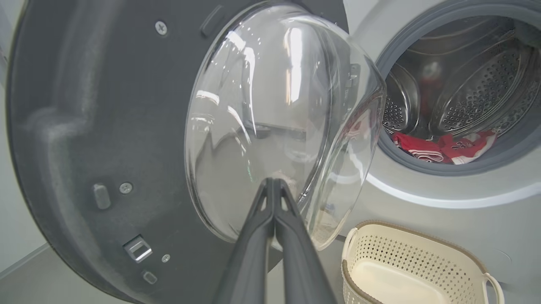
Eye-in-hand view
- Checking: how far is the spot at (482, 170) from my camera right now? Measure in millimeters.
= 406
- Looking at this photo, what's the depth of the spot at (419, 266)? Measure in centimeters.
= 53.0
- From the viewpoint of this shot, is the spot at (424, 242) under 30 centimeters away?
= nope
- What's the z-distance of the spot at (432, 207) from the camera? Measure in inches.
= 18.6
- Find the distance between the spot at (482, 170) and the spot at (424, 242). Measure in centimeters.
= 21.4
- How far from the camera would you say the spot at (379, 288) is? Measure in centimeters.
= 53.2
